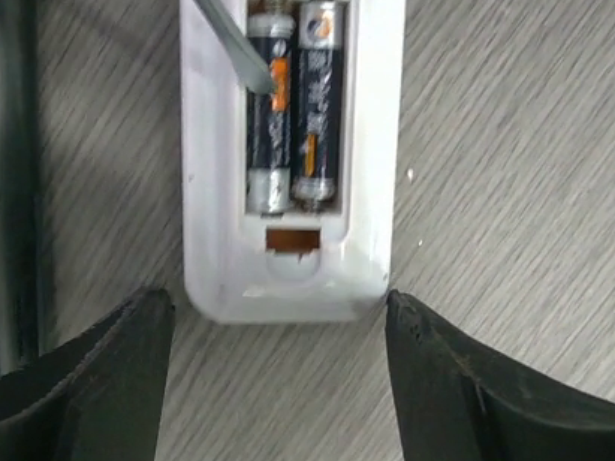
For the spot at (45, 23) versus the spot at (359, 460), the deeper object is the spot at (359, 460).
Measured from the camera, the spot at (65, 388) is three inches away.
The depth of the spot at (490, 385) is three inches.
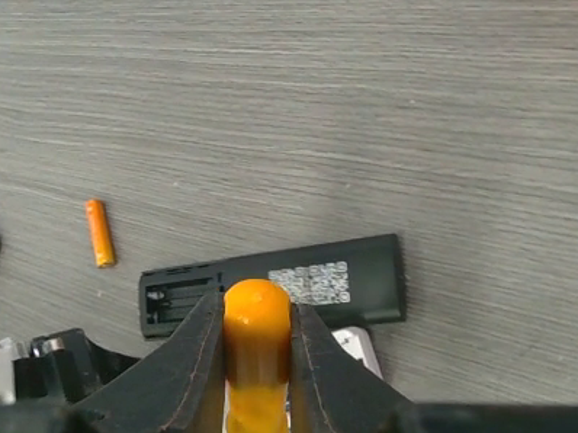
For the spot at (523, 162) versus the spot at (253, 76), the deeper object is the spot at (253, 76).
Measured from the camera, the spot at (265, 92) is twelve inches away.
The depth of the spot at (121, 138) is fourteen inches.
